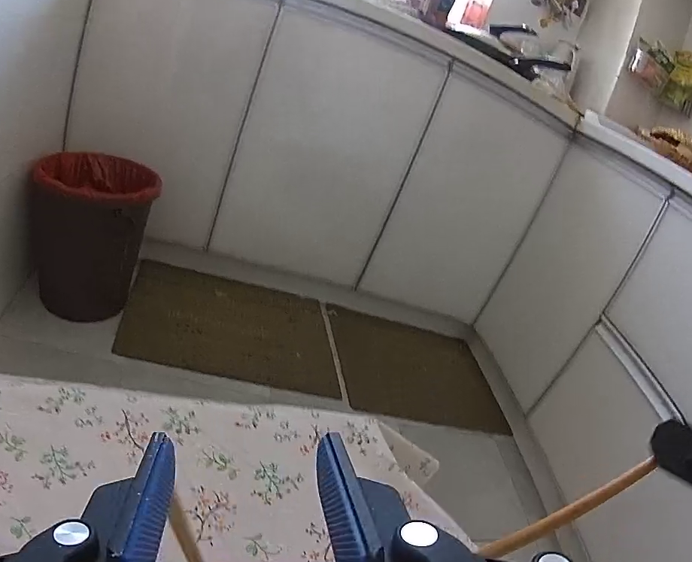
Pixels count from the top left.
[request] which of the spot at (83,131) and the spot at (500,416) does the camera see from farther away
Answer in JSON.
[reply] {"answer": "spot at (500,416)"}
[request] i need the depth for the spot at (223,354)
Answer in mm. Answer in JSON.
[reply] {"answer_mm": 939}
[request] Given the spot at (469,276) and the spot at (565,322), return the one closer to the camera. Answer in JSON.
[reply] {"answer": "spot at (565,322)"}
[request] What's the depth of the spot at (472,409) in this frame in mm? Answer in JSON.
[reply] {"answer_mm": 1143}
